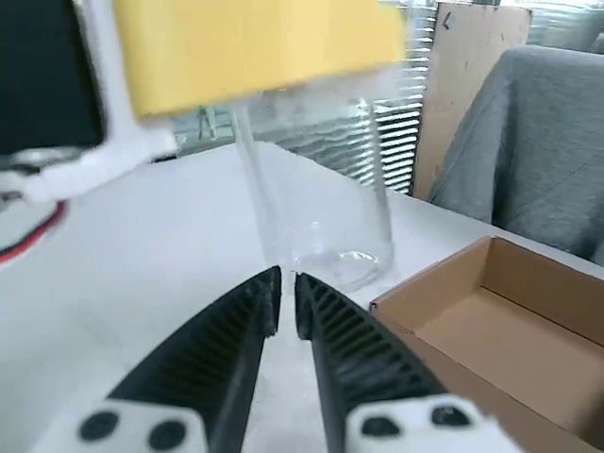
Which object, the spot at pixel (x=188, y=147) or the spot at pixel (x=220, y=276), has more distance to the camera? the spot at pixel (x=188, y=147)
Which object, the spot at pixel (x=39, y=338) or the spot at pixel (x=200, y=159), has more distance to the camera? the spot at pixel (x=200, y=159)
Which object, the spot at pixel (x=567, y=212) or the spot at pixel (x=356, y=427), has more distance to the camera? the spot at pixel (x=567, y=212)
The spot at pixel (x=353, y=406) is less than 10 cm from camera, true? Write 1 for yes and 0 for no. 1
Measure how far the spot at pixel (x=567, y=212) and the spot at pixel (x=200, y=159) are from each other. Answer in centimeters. 52.3 cm
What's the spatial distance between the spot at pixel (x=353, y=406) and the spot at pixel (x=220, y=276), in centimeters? 33.0 cm
